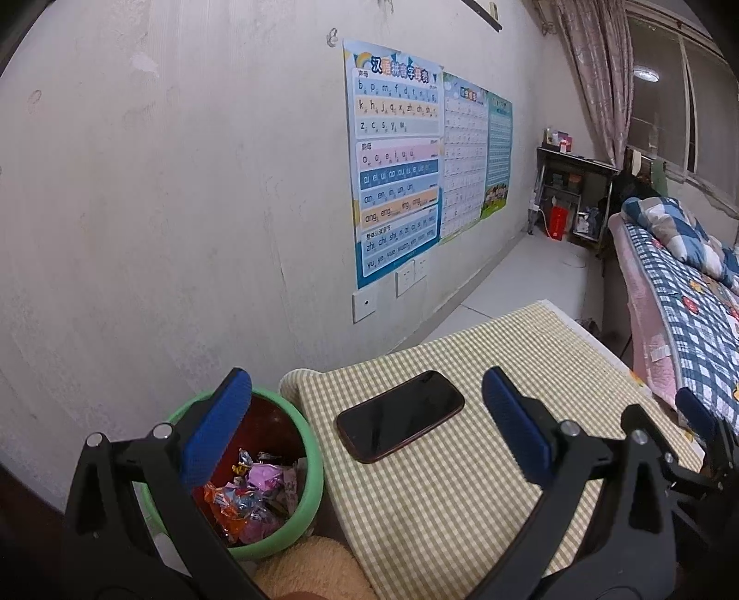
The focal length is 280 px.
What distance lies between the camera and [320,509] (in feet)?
0.833

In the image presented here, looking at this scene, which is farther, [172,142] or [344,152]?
[344,152]

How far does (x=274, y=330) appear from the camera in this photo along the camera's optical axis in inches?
22.12

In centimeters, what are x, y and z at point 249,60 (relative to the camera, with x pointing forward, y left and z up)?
(31.1, 18.9, 36.7)

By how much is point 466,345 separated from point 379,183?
1.368 feet

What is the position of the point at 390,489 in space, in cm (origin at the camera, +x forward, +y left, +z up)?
(26.2, -2.5, -22.4)

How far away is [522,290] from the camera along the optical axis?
4.569 ft

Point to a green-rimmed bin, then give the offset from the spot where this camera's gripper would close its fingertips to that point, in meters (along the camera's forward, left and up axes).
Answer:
(311,439), offset (0.161, 0.066, -0.137)

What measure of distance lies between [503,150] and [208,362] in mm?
1468

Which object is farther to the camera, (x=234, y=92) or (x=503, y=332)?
(x=503, y=332)

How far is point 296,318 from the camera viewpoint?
1.965 feet

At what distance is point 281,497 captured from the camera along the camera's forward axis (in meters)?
0.335

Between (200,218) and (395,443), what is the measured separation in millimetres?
421

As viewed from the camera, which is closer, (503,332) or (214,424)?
(214,424)

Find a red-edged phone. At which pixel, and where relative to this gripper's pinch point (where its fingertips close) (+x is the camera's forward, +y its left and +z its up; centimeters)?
(400, 416), offset (21.0, -4.2, -12.8)

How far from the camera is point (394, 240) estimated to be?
2.491 feet

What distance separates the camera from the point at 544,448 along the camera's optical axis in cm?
6.1

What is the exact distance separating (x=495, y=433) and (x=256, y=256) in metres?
0.472

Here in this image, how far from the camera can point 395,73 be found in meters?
0.533
